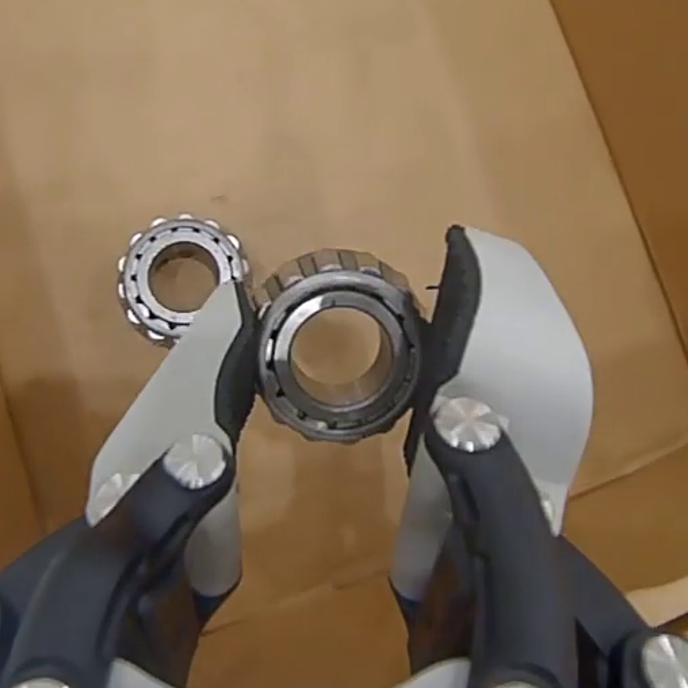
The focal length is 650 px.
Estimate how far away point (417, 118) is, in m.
0.199
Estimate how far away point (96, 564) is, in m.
0.074
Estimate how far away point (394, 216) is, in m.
0.195
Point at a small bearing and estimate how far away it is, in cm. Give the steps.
Pixel: (358, 408)
Edge pixels: (339, 249), (339, 440)
Apparent size = 440 - 249 = 191 px
Real size ~ 3.6 cm
Depth = focal length * real size / apparent size = 650 * 3.6 / 191 = 12.3 cm
